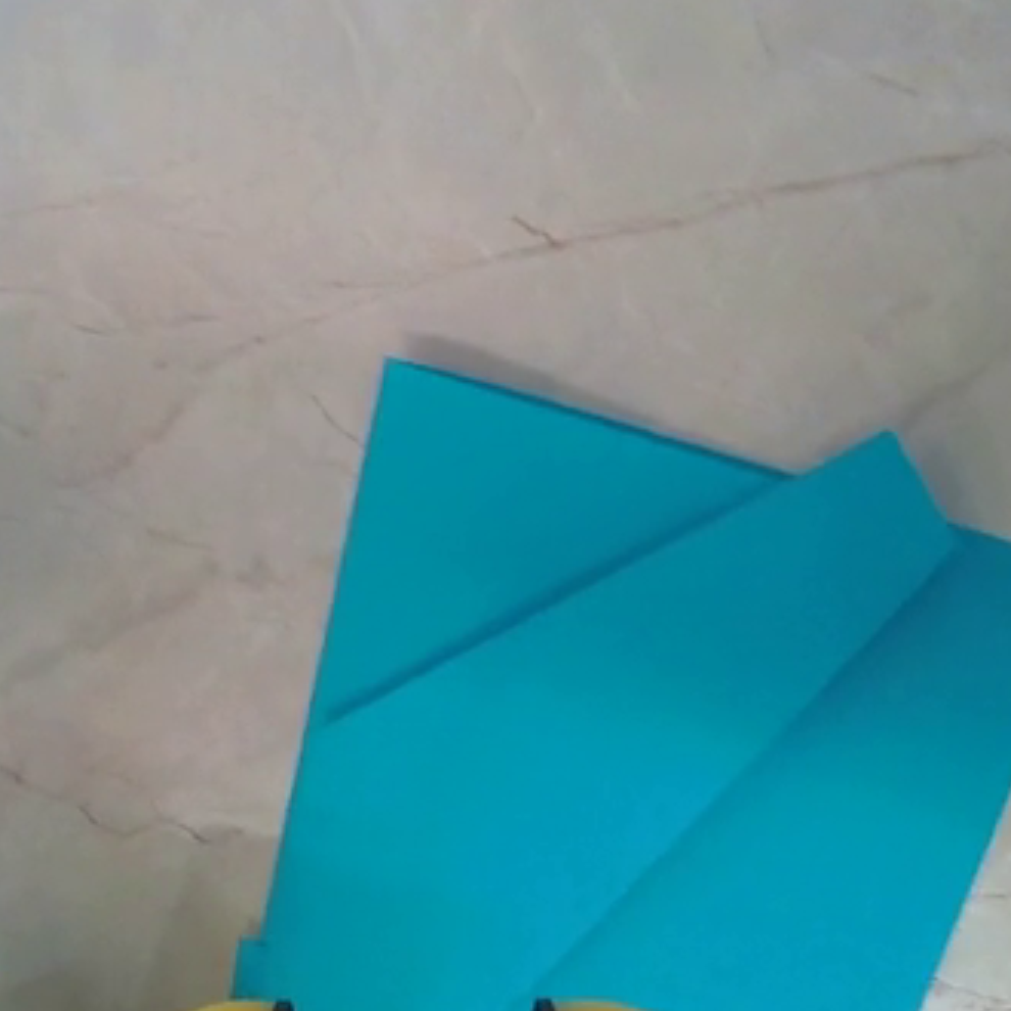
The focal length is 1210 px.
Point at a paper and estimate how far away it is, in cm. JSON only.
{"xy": [669, 733], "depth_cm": 15.3}
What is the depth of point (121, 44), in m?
0.208
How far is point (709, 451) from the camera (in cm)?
15.0
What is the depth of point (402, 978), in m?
0.181
